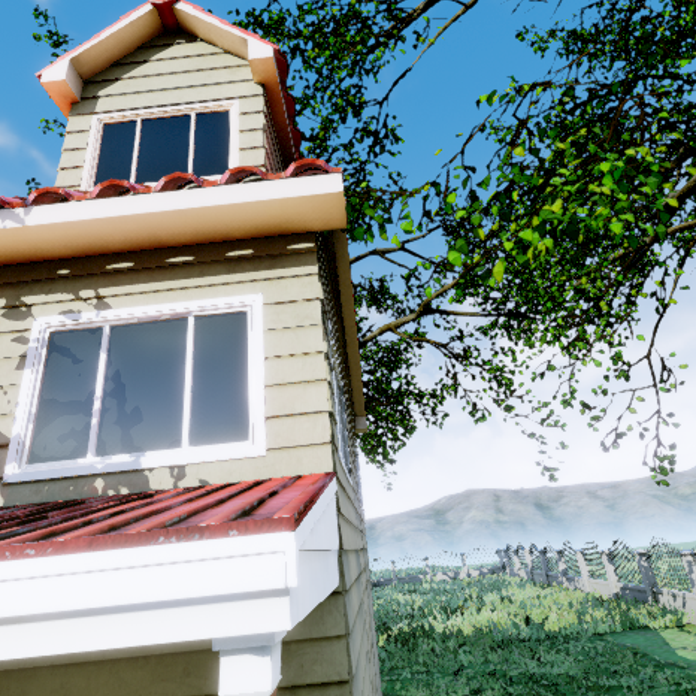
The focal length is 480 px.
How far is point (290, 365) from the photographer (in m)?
3.91

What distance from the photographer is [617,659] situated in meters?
12.7

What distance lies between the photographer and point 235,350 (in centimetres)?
404

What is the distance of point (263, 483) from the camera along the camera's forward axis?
3.28 meters

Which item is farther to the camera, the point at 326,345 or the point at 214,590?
the point at 326,345

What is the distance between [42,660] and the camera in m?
3.21

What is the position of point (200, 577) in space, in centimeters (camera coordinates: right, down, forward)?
(-45, 70, 148)

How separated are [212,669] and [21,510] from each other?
5.18 ft

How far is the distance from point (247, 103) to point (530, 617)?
2152cm

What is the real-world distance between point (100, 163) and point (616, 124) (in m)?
6.56

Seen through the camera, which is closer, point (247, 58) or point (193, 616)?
point (193, 616)

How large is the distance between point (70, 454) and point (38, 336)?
111 cm

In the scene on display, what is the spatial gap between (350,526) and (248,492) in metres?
2.34

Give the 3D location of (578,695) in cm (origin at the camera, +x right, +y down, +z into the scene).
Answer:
(506, 760, 1059)

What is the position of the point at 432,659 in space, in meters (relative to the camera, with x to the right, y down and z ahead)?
(2.67, 9.82, 15.30)

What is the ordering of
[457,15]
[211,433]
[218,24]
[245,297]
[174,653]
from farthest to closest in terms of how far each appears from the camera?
[457,15] > [218,24] > [245,297] > [211,433] > [174,653]

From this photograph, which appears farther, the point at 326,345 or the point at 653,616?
the point at 653,616

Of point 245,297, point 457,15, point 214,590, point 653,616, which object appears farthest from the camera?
point 653,616

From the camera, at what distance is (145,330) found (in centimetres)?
416

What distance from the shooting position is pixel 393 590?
3491 centimetres

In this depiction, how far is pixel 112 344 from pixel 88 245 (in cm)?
95

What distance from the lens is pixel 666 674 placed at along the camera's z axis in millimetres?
11228

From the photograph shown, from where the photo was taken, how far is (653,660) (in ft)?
41.5
